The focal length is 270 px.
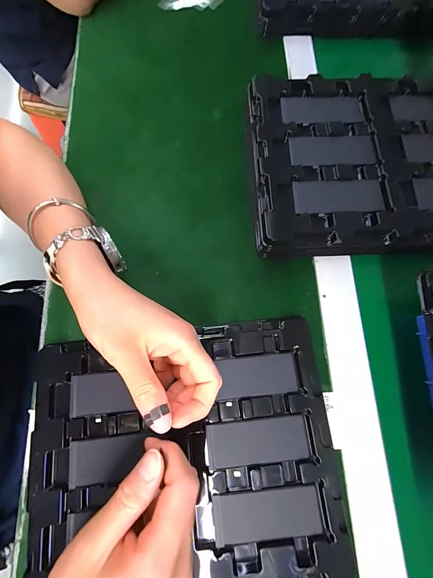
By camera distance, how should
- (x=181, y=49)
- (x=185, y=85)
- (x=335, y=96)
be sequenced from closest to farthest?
(x=335, y=96) → (x=181, y=49) → (x=185, y=85)

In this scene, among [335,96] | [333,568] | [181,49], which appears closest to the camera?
[333,568]

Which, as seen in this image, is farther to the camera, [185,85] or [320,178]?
[185,85]

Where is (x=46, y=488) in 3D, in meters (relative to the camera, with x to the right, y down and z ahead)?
(-0.151, 0.178, 0.237)

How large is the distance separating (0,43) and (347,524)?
96.0 cm

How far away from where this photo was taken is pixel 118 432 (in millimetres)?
251

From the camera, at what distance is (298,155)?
0.289 metres

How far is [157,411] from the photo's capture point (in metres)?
0.175

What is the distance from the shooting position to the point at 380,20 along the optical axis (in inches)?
14.70

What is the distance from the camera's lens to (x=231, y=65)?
1.561 feet

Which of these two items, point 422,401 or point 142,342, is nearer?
point 142,342

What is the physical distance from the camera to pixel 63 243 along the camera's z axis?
21.4 cm

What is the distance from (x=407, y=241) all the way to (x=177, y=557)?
1.047 ft

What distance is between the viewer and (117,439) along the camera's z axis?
249 millimetres

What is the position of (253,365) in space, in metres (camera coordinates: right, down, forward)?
(0.037, 0.077, 0.268)

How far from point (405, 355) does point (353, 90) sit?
31.9 cm

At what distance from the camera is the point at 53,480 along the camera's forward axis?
0.240m

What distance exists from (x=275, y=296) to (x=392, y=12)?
43.4cm

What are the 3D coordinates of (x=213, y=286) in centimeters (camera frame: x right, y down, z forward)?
(-0.4, -0.3, 29.7)

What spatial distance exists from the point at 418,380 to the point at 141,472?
12.05 inches

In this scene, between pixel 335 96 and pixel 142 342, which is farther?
pixel 335 96

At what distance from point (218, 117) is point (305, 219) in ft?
0.639

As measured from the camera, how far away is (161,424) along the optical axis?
17.4cm
